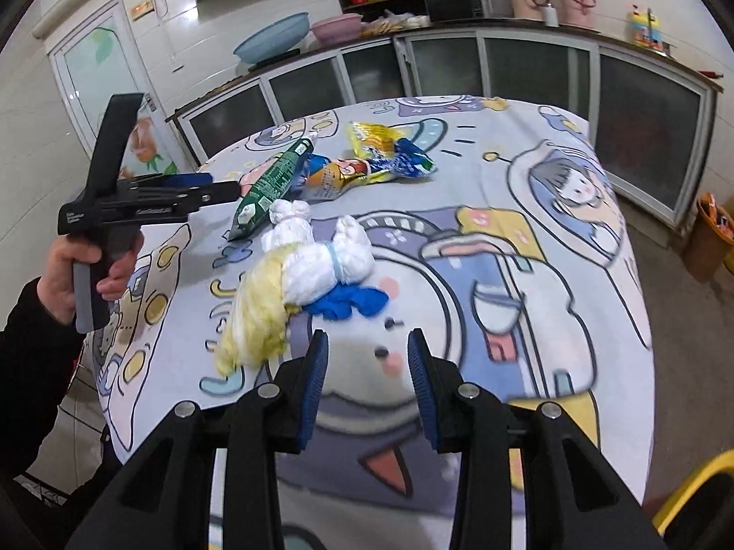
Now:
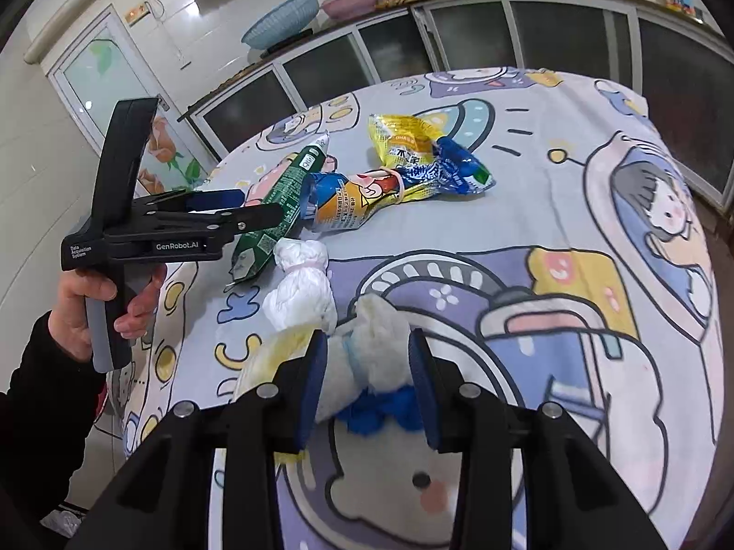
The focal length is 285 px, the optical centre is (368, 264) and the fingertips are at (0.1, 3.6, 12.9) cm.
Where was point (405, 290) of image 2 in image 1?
[368, 234]
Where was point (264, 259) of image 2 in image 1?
[261, 214]
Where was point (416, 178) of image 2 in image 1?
[380, 166]
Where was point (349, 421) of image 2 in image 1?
[324, 313]
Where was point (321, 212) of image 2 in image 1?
[310, 180]
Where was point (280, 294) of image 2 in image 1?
[276, 232]
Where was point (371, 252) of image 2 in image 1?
[343, 213]
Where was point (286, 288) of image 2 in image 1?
[280, 228]
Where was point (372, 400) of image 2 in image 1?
[345, 289]
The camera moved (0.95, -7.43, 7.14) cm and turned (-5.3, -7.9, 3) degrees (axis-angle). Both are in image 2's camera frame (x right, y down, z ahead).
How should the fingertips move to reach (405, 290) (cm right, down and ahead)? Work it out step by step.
In image 1: (368, 234)
Lens distortion: small
With the camera's turn undone = (368, 234) rotated by (5.3, 7.9, -3) degrees = (406, 206)
Shift in y = 206 − 290 = -84 px
Pixels from centre = 206 − 264 = -58 px
Depth = (focal length × move down − pixels from centre × move ahead) / shift = (285 × (-7.43) − (-58) × 7.14) / (-84) = (-2117.55 − (-414.12)) / (-84) = -1703.43 / (-84) = 20.3 cm
Right of the camera = (x − centre x) × depth / focal length = (405 − 368) × 20.3 / 285 = 2.6 cm
Down from the camera = (y − centre y) × depth / focal length = (290 − 264) × 20.3 / 285 = 1.9 cm
Offset = (right, down, depth) − fingertips = (2.6, 1.9, 20.3) − (0.1, 3.6, 12.9) = (2.5, -1.7, 7.4) cm
Between the fingers? no
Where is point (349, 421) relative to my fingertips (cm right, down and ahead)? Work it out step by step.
In image 1: (324, 313)
Lens distortion: too large to triangulate
Depth ≈ 14.7 cm
Right of the camera ≈ -1.1 cm
Down from the camera ≈ 9.1 cm
Offset = (right, down, depth) − fingertips = (-1.1, 9.1, 14.7) − (0.1, 3.6, 12.9) = (-1.2, 5.5, 1.8) cm
Between the fingers? no
